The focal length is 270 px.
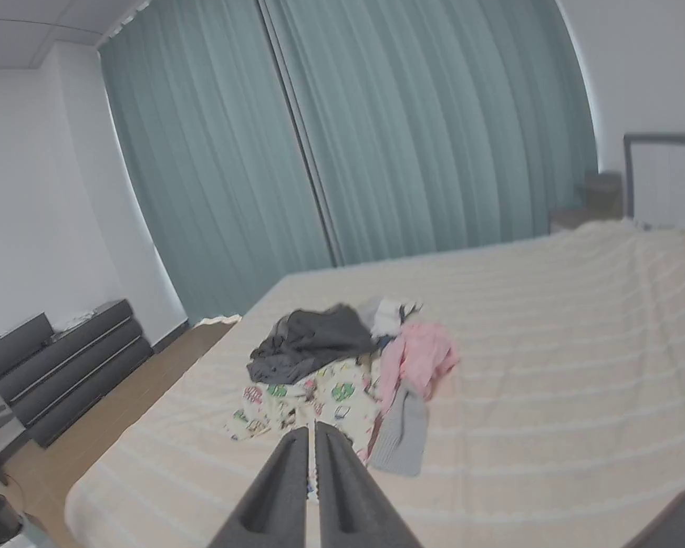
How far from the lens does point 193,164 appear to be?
5.728ft

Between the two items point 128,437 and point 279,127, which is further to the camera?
point 279,127

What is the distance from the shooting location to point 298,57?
136.5 cm

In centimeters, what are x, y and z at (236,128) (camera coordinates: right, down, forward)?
(-67.2, -97.2, 158.8)

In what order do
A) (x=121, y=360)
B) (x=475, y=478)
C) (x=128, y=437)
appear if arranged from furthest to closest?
(x=121, y=360) → (x=128, y=437) → (x=475, y=478)

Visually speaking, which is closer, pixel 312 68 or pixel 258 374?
pixel 258 374

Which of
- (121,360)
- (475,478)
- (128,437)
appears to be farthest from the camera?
(121,360)

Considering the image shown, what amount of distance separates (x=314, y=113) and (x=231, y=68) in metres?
0.67

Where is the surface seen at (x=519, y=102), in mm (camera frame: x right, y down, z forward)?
(1014, -952, 1252)

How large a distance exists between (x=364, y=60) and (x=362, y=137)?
454 mm

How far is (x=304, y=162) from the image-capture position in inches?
62.57

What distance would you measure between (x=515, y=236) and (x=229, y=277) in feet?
6.62

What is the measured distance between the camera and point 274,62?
1389 mm

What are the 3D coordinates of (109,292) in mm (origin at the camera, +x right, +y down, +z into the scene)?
(-1966, 143, 1798)

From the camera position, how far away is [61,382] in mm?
1126

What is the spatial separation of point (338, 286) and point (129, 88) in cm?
238.7

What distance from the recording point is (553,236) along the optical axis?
3.845 ft

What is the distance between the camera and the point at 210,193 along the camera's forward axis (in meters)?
1.81

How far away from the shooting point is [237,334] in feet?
3.40

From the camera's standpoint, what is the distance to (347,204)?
5.398ft

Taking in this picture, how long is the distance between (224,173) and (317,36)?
1.07 m

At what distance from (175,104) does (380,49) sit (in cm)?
147.1

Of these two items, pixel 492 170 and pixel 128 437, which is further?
pixel 492 170
